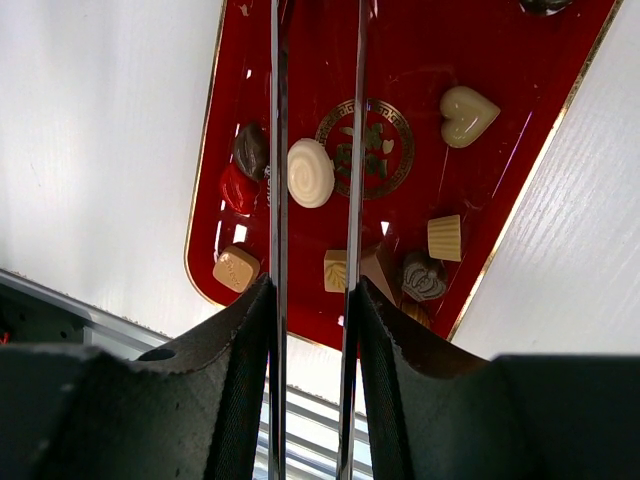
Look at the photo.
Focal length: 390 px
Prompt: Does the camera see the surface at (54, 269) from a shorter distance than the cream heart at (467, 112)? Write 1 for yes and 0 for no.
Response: 0

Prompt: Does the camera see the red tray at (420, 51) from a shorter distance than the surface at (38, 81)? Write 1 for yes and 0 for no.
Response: 1

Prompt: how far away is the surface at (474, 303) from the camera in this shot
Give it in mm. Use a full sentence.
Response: The surface at (474, 303) is at a depth of 231 mm.

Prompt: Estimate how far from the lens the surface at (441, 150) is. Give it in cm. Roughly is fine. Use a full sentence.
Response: Along the camera's viewing axis, the surface at (441, 150) is 20 cm out.

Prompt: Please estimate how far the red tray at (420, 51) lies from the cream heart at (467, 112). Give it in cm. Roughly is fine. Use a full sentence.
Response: A straight line from the red tray at (420, 51) to the cream heart at (467, 112) would be 4 cm long.

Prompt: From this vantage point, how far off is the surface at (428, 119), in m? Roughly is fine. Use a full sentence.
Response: From where the picture was taken, the surface at (428, 119) is about 0.20 m away.

